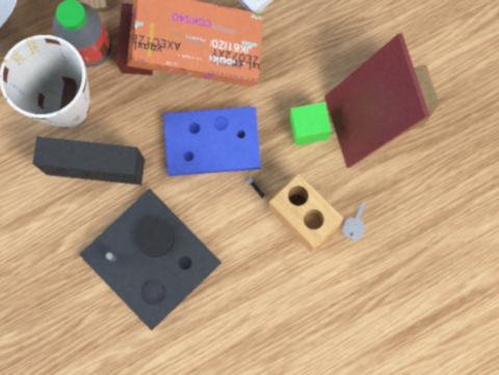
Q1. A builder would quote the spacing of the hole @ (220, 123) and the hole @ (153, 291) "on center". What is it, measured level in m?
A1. 0.208

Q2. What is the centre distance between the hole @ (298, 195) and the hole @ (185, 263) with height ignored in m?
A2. 0.145

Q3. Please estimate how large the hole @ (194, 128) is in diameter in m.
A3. 0.014

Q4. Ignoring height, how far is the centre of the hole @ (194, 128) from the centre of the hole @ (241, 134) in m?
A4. 0.055

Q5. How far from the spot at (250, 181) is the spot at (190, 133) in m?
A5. 0.088

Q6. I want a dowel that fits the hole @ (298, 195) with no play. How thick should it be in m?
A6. 0.023

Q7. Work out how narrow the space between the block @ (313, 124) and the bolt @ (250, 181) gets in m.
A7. 0.062

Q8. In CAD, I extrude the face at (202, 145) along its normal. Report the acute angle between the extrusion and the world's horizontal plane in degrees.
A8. 90

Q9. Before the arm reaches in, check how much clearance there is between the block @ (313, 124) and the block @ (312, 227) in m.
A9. 0.043

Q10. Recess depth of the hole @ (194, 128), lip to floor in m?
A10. 0.010

